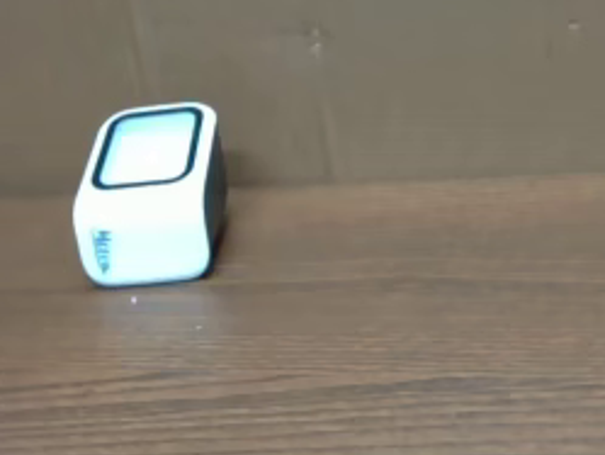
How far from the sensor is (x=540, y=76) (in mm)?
574

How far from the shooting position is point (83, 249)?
21.11 inches

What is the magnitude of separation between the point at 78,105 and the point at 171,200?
220 millimetres

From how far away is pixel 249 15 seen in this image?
613 millimetres

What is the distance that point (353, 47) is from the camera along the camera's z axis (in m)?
0.602

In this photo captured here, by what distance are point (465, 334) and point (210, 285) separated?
0.595 feet

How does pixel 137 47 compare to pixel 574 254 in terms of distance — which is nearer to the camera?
pixel 574 254

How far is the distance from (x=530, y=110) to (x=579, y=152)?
0.163 ft

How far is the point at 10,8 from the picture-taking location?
66.5 centimetres

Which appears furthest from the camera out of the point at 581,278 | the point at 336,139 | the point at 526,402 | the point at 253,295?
the point at 336,139

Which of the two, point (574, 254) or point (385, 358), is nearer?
point (385, 358)

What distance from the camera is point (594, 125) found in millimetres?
581

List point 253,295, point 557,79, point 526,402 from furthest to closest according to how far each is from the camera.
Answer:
point 557,79 → point 253,295 → point 526,402

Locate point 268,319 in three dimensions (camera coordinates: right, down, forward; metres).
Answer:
(-0.020, 0.056, 0.481)

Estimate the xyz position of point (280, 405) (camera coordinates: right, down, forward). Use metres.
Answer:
(-0.010, 0.091, 0.407)

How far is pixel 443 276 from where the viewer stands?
0.497 metres

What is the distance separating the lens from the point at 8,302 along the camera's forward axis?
1.811 ft

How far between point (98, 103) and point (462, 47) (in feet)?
1.027

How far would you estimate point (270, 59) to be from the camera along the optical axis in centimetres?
62.5

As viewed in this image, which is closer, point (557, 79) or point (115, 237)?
point (115, 237)

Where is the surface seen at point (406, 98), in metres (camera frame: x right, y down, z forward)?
(0.082, -0.100, 0.610)

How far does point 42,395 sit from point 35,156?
337mm

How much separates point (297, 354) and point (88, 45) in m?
0.356
